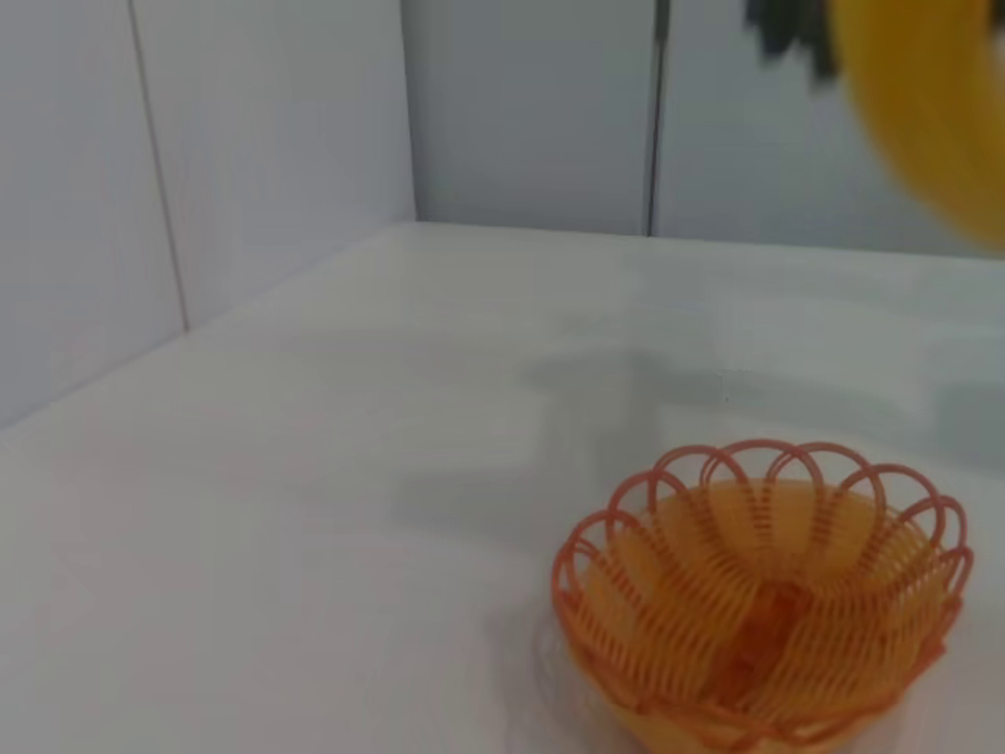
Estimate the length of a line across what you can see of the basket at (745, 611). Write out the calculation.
Actual size ≈ 13.3 cm
Opposite edges: (553, 596), (960, 596)
Apparent size = 960 - 553 = 407 px
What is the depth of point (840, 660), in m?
0.330
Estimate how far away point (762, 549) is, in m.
0.386
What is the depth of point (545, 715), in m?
0.325
